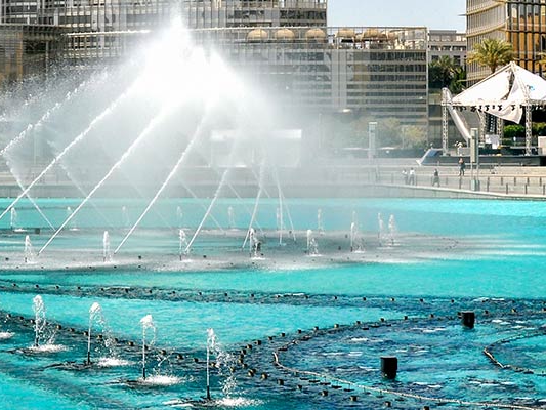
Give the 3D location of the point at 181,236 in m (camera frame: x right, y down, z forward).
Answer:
(-3.15, 1.08, 55.70)

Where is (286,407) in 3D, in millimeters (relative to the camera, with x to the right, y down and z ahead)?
(208, 3168, 25236)

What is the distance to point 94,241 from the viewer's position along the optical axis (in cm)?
6081

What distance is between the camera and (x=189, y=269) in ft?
157

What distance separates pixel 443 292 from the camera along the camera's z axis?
135 ft

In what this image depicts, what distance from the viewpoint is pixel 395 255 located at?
52898 mm

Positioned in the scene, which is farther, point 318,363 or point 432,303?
point 432,303

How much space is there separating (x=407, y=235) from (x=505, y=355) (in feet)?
107

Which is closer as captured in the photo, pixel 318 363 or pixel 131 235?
pixel 318 363

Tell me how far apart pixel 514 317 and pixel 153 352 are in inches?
360

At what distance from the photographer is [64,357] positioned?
99.4ft

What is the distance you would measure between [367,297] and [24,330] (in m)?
9.77

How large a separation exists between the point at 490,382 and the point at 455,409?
258 cm

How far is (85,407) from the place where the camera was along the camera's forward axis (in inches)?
1000

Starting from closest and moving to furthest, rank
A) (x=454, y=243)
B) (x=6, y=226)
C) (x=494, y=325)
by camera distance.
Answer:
1. (x=494, y=325)
2. (x=454, y=243)
3. (x=6, y=226)

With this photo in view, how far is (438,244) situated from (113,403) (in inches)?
1312

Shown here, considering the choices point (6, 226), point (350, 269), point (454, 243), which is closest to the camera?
point (350, 269)

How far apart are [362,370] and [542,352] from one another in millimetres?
4388

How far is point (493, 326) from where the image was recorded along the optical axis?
34.3m

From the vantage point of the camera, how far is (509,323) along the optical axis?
34841 mm

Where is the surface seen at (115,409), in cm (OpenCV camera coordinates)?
(-246, 319, 2516)

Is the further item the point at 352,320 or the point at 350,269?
the point at 350,269

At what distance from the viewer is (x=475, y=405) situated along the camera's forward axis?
25.3m
